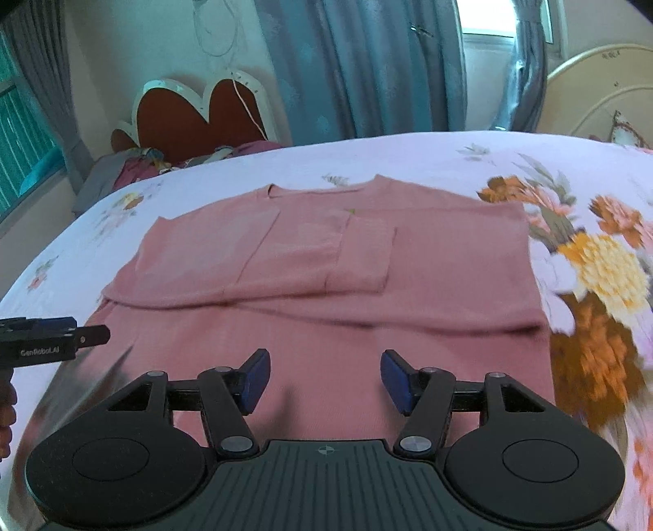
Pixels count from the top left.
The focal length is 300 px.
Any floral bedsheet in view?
yes
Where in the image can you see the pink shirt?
column 326, row 261
